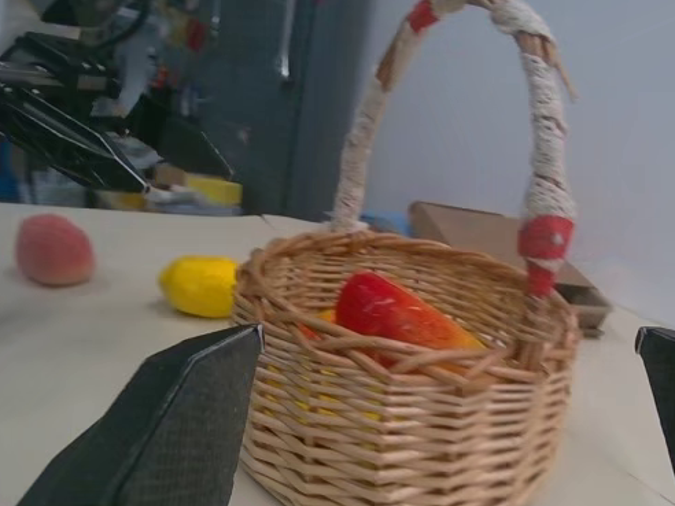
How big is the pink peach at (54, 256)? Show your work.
Actual size ≈ 6.3 cm
Opposite edges: (54, 213), (54, 287)
Size in pixels = 287 - 213 = 74 px
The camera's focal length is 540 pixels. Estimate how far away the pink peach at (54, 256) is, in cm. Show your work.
Distance from the camera = focal length · actual size / size in pixels = 540 · 6.3 / 74 = 46.0 cm
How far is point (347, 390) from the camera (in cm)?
23.9
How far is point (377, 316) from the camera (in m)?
0.287
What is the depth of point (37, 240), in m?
0.439
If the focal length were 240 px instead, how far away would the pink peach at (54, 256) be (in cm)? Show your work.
Distance from the camera = focal length · actual size / size in pixels = 240 · 6.3 / 74 = 20.4 cm
